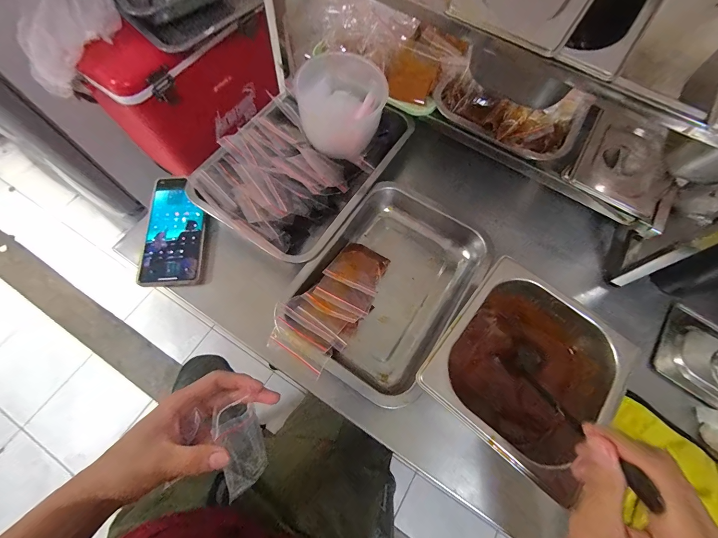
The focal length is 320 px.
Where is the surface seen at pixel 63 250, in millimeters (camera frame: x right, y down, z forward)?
(-1332, -85, 1422)

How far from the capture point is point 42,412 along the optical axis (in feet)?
3.504

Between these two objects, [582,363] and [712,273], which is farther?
[712,273]

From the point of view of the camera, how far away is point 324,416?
0.515 metres

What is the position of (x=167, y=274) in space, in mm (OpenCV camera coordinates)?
(-249, 7, 410)

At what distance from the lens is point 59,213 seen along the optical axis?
1.395m

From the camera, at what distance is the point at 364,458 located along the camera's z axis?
0.486 meters

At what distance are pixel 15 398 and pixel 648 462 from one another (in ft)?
5.365

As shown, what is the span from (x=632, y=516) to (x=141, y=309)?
4.601 ft

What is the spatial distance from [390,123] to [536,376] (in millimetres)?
428

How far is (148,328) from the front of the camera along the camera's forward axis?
118.4 centimetres

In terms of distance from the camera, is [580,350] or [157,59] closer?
[580,350]

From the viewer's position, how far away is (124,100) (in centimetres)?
55.0

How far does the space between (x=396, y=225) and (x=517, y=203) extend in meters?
0.271

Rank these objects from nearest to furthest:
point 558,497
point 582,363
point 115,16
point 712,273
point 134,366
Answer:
1. point 558,497
2. point 582,363
3. point 712,273
4. point 115,16
5. point 134,366

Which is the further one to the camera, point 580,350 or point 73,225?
point 73,225

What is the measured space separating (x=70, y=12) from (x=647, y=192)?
905mm

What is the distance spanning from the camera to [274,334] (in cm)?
35.5

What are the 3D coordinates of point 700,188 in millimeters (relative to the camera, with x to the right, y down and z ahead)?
(503, -119, 466)

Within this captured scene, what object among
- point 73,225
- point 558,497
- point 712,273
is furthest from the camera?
point 73,225

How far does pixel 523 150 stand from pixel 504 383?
30.7cm

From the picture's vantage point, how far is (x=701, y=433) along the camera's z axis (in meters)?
0.375

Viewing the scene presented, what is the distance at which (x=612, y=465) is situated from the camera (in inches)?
8.26
